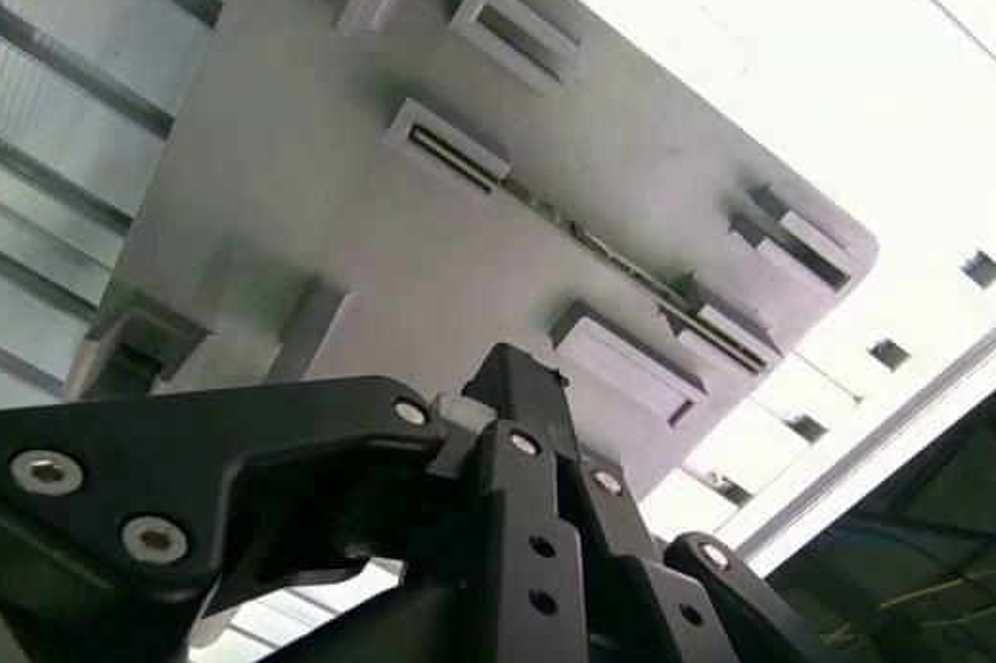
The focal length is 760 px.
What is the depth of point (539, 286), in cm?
26.3
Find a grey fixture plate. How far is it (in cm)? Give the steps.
Pixel: (278, 190)
Edges: (174, 125), (838, 299)
Size in pixels = sqrt((838 - 174)^2 + (299 - 125)^2) = 686 px
Real size: about 21.8 cm
Depth = focal length * real size / size in pixels = 760 * 21.8 / 686 = 24.2 cm
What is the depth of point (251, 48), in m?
0.229
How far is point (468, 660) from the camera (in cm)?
7.6
